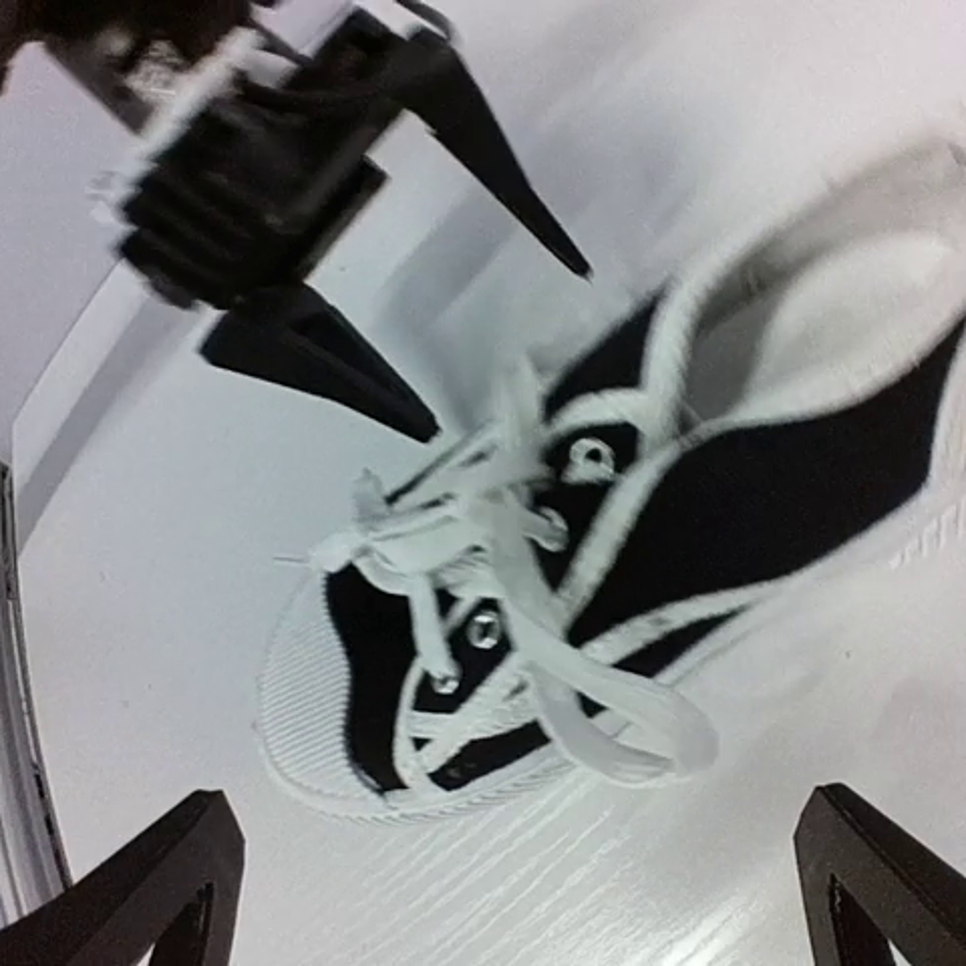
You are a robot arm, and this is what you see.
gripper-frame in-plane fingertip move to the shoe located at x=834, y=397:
51 millimeters right, 55 millimeters up
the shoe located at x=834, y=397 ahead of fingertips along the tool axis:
37 millimeters
